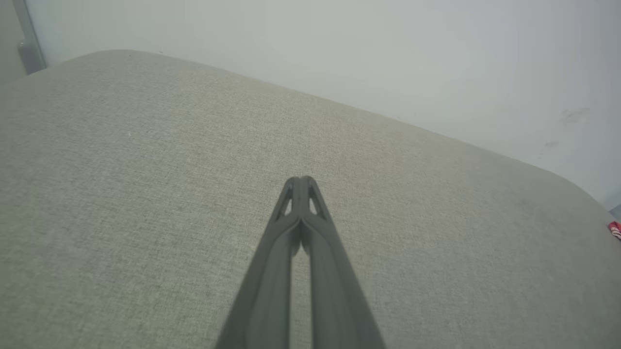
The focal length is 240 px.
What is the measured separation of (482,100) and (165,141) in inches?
28.04

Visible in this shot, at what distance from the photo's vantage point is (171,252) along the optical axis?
6.37 inches

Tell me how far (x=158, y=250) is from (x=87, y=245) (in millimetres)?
45

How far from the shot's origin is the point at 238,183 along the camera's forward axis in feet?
0.723

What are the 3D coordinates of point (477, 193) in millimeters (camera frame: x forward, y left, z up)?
(321, -231, -36)

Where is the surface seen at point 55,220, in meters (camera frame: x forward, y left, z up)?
(0.154, 0.175, -0.037)

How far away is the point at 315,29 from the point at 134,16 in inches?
16.51

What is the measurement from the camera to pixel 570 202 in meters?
0.396

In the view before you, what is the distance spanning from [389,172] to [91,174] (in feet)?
0.989

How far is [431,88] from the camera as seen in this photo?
591 mm

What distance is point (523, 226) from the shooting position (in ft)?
0.966

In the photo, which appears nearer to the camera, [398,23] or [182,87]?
[182,87]

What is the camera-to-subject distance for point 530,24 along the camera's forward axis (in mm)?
491

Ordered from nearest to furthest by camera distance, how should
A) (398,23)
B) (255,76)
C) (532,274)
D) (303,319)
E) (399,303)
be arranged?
1. (303,319)
2. (399,303)
3. (532,274)
4. (398,23)
5. (255,76)

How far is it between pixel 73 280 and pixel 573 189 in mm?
749

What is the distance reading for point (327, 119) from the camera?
1.211 ft

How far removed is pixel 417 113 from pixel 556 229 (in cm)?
39.9

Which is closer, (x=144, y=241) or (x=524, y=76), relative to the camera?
(x=144, y=241)

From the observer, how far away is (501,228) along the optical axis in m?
0.280

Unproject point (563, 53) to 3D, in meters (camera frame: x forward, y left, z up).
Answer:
(0.519, -0.597, 0.268)

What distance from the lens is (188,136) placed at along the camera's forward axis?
0.816 feet

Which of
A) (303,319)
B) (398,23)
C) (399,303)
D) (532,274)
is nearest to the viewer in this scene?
(303,319)

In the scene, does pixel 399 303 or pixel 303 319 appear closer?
pixel 303 319
